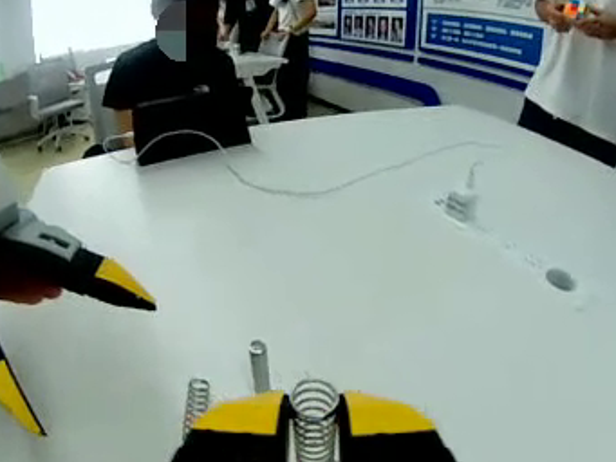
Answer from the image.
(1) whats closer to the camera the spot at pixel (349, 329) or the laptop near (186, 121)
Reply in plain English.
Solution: The nearer to the camera, of the spot at pixel (349, 329) and the laptop near (186, 121), is the spot at pixel (349, 329).
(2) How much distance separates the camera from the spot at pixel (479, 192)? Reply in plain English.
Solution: In camera coordinates, the spot at pixel (479, 192) has a depth of 563 mm.
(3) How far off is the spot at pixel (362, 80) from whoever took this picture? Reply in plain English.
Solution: The depth of the spot at pixel (362, 80) is 3535 mm.
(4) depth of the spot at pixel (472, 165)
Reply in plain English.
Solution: In this image, the depth of the spot at pixel (472, 165) is roughly 659 mm.
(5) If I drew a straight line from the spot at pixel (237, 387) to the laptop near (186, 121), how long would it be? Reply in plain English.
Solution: Taking depth into account, the spot at pixel (237, 387) and the laptop near (186, 121) are 524 mm apart.
